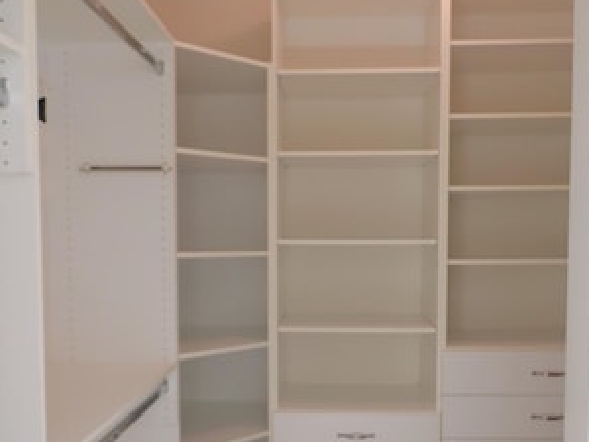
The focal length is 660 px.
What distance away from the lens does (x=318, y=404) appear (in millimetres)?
2473

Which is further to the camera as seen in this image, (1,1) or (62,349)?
(62,349)

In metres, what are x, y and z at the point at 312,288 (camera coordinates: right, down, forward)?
(0.08, 0.29, 2.81)

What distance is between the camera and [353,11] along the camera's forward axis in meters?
2.72

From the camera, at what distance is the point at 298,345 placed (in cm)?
281

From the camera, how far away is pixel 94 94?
7.06 feet

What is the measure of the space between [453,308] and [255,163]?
3.44ft

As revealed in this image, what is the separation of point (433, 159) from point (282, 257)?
745 millimetres

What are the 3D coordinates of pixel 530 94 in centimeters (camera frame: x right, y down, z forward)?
(97, -51, 274)

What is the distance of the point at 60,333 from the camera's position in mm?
2152

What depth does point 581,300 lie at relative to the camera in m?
1.24

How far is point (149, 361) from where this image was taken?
2.11 m

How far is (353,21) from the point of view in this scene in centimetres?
276

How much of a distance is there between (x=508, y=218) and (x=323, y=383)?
3.44ft

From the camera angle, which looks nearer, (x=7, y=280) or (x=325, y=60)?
(x=7, y=280)

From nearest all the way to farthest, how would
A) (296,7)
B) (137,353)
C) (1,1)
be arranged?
(1,1) → (137,353) → (296,7)

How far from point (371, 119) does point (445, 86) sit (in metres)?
0.46

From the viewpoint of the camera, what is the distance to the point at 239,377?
9.01ft

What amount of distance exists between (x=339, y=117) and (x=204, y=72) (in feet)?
2.07

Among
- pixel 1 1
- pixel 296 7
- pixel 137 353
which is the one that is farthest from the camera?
pixel 296 7

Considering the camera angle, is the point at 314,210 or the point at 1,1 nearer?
the point at 1,1

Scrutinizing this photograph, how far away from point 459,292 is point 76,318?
1554 mm

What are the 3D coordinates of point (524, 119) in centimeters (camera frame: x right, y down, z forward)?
(83, -36, 240)
